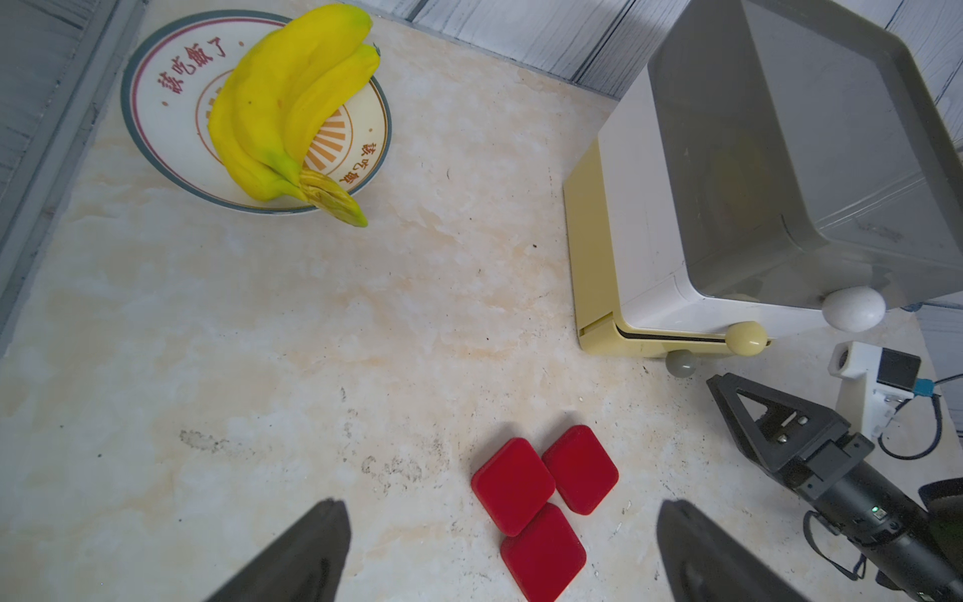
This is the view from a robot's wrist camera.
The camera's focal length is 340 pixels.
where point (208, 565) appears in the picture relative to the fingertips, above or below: below
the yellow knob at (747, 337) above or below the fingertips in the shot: above
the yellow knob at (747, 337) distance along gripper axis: 17.7 centimetres
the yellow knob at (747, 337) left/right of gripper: right
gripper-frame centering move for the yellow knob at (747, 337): 20.7 centimetres right; 4.8 centimetres down
